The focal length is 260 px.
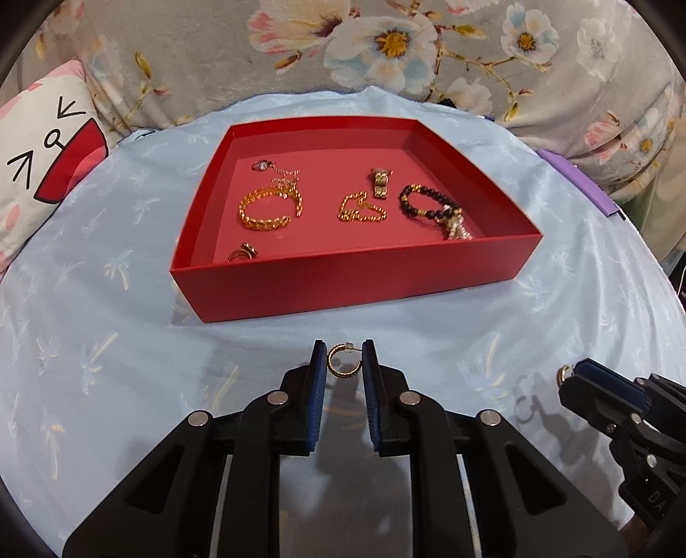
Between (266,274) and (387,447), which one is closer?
(387,447)

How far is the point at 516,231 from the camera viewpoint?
0.179 m

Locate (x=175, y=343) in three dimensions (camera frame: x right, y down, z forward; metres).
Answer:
(-0.104, 0.040, 0.136)

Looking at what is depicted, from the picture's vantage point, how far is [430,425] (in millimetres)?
64

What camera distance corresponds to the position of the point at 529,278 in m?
0.192

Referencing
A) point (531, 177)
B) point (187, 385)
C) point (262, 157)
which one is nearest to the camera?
point (187, 385)

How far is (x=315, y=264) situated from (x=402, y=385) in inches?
2.72

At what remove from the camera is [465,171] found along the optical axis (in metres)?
0.229

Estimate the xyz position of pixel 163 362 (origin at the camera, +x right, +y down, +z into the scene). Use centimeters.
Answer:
(-10.9, 5.1, 12.7)

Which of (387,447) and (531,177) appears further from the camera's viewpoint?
(531,177)

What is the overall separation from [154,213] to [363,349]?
0.253m

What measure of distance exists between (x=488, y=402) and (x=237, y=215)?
0.781 ft

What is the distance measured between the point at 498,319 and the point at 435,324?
0.052 meters

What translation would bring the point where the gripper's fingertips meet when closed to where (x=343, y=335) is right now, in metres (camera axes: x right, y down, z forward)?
(0.001, -0.002, 0.020)

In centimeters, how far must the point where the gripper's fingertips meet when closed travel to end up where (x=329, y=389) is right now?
2.4

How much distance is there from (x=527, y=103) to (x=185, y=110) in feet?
2.517

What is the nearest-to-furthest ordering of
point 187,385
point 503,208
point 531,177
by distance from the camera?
1. point 187,385
2. point 503,208
3. point 531,177

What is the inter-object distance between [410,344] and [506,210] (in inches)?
5.61

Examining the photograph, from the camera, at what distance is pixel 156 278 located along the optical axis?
0.548 ft

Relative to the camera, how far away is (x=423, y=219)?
228 millimetres

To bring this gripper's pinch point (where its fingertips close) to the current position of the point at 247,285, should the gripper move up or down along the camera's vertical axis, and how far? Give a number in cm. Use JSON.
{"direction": "up", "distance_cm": 3.1}

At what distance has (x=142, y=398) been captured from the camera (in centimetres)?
10.9

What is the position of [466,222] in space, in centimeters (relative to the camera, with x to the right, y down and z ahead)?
(12.0, -5.5, 23.3)

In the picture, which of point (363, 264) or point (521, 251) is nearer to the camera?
point (363, 264)

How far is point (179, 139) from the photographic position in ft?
1.041

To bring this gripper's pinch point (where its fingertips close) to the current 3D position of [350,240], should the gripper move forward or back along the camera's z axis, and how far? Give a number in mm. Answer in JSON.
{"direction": "forward", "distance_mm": 74}

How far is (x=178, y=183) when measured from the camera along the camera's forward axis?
0.255 meters
